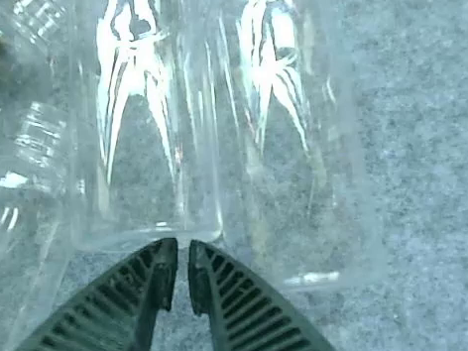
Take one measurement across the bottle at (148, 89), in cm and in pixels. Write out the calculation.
Real span ≈ 4.6 cm
Edge pixels: (78, 91), (204, 88)
Apparent span = √((204 − 78)² + (91 − 88)²) = 126 px
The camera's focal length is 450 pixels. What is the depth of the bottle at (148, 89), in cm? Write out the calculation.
Depth = focal length × real span / apparent span = 450 × 4.6 / 126 = 16.4 cm
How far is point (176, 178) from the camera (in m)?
0.15
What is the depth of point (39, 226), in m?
0.15
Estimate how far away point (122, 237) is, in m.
0.15
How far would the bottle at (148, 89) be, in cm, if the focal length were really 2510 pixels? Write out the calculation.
Depth = focal length × real span / apparent span = 2510 × 4.6 / 126 = 91.6 cm
